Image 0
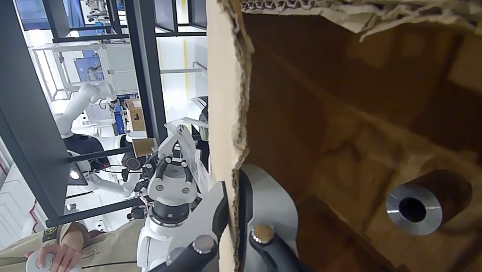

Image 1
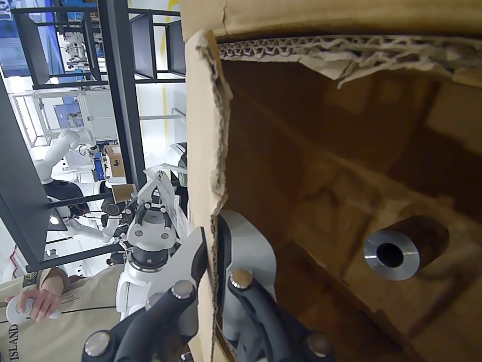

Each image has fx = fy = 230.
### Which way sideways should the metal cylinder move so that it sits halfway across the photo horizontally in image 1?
left

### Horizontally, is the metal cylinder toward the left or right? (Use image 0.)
right

